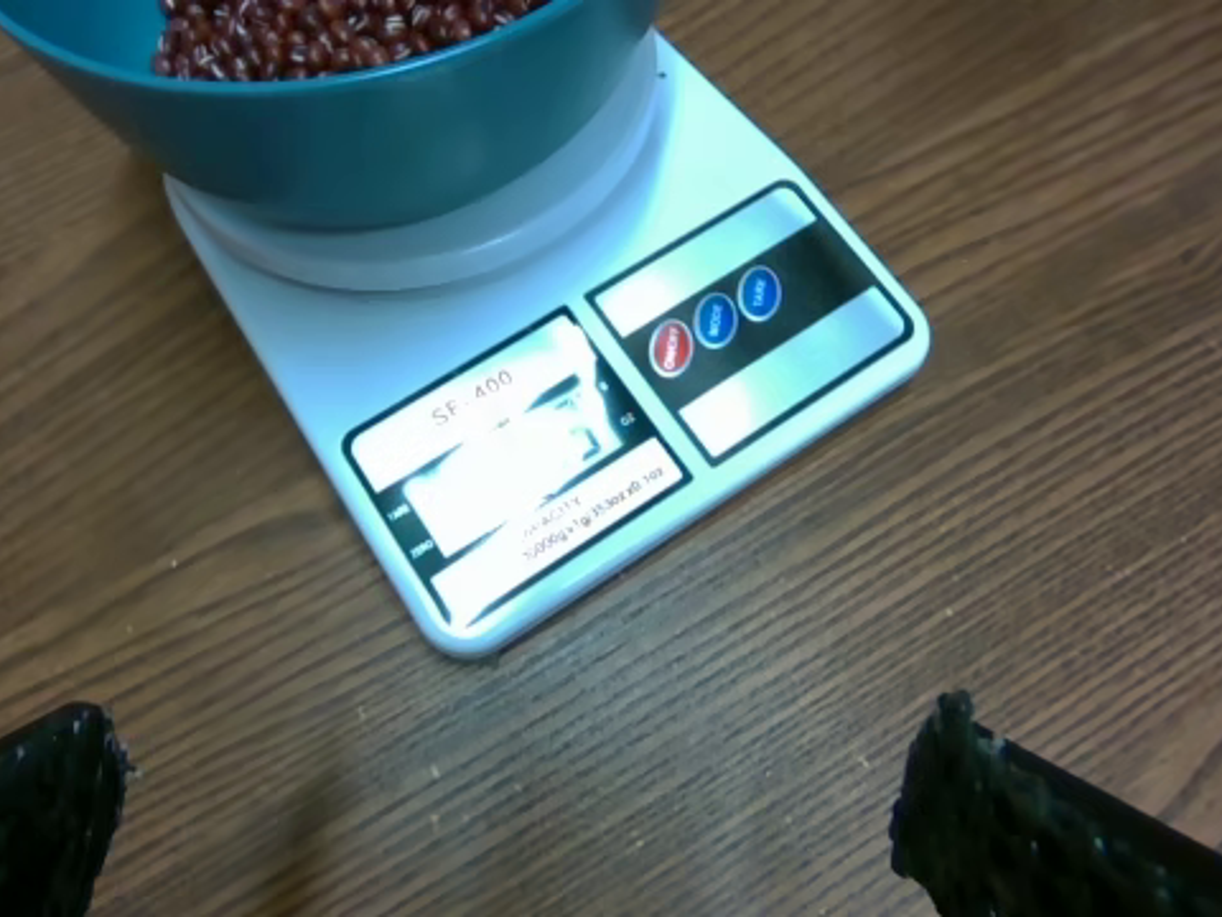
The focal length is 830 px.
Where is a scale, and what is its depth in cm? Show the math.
Pixel: (563, 355)
Endpoints: (304, 432), (774, 147)
Apparent size = √((774 − 304)² + (432 − 147)²) = 550 px
Real size ≈ 15.0 cm
Depth = focal length × real size / apparent size = 830 × 15.0 / 550 = 22.6 cm
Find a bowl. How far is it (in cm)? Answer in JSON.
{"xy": [365, 149], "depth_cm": 15.9}
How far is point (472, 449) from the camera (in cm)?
20.3
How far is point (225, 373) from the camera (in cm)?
23.8
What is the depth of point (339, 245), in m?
0.207
